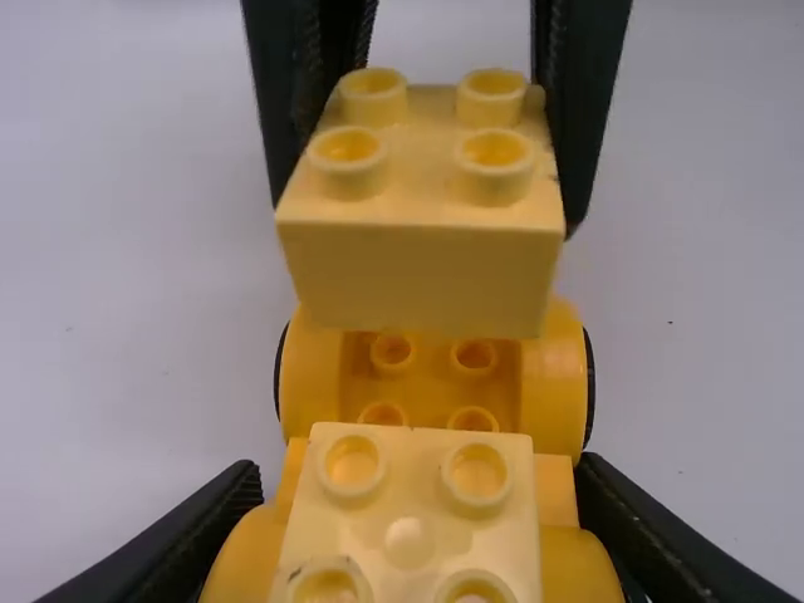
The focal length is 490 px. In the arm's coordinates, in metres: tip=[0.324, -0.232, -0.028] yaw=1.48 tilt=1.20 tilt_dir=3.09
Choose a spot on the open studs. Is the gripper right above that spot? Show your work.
Open studs: at (434, 383)
Spot straight below the gripper: (415, 484)
Offset right in the picture ≈ 0.005 m
Offset up in the picture ≈ 0.011 m
Picture right, in the arm's axes = (cos(yaw), sin(yaw)) = (cos(1.48), sin(1.48)) = (0.091, 0.996)
Picture up, in the arm's axes = (-sin(yaw), cos(yaw)) = (-0.996, 0.091)
Move = offset right × picture right + offset up × picture up = 0.005 × (0.091, 0.996) + 0.011 × (-0.996, 0.091) = (-0.011, 0.006) m
Target = tip + move = (0.324, -0.232) + (-0.011, 0.006) = (0.313, -0.226) m
Length of the move = √((-0.011)² + 0.006²) = 0.013 m
Lined up (within 0.02 m)? 0.013 < 0.02, so yes
